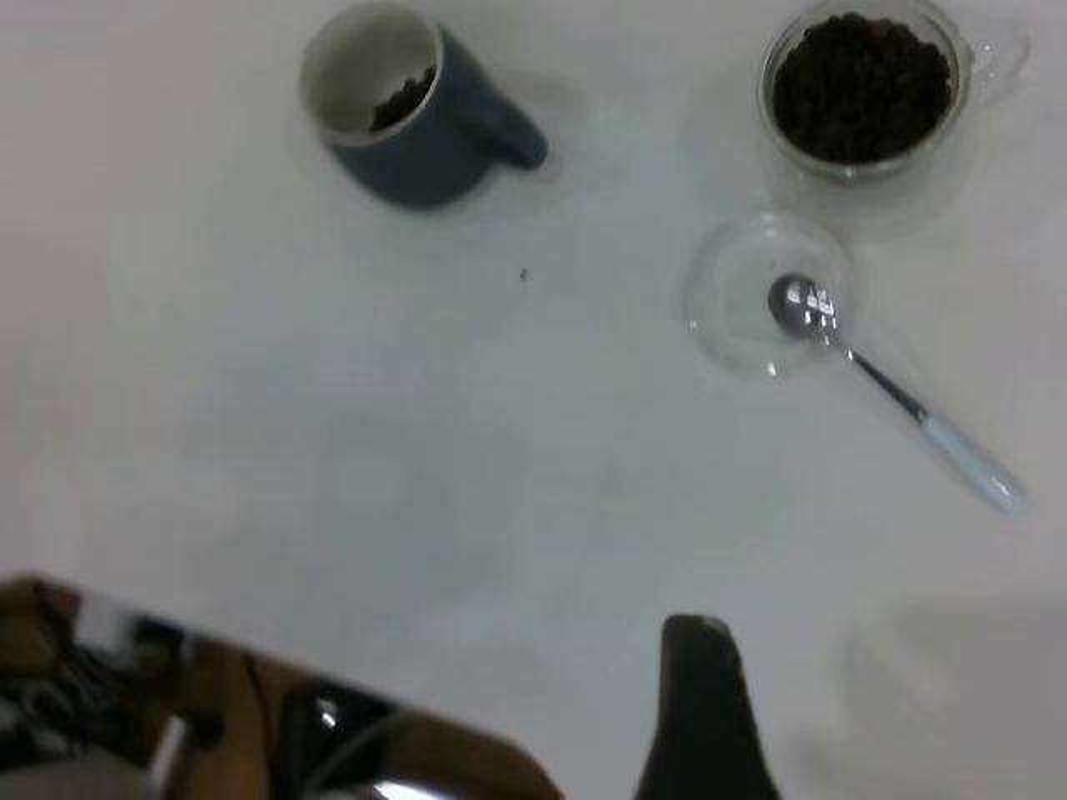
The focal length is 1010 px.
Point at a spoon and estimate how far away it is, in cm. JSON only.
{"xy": [802, 307], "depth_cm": 50.5}
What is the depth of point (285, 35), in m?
0.626
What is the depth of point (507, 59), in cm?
57.9
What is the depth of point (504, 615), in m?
0.520
